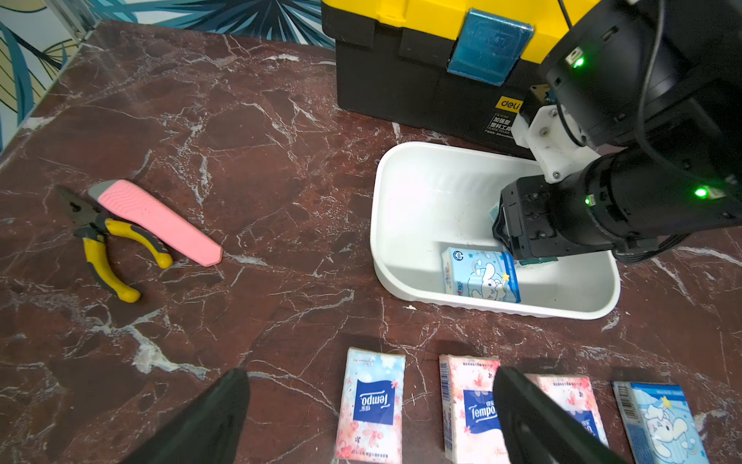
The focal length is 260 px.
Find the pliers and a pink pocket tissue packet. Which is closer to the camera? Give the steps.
Pliers: at (94, 221), depth ≈ 26.5 cm
Pink pocket tissue packet: at (369, 426), depth ≈ 20.8 cm
Comparison: 20.8 < 26.5
Answer: pink pocket tissue packet
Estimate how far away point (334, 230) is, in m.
0.307
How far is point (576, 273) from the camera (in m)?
0.275
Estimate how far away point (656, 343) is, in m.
0.299
